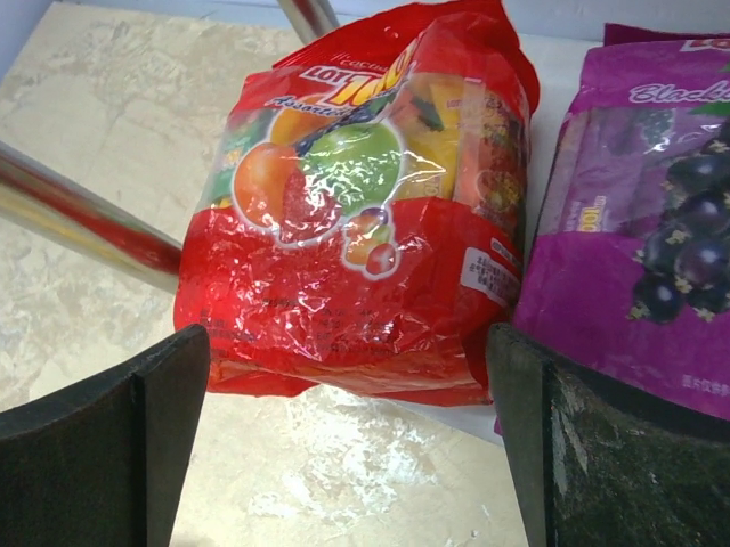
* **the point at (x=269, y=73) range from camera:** 0.233 meters
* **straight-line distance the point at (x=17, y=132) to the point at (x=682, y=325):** 0.611 meters
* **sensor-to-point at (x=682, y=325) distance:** 0.142 meters
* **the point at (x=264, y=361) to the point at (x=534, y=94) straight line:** 0.154 meters
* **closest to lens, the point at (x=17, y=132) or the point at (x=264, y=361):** The point at (x=264, y=361)
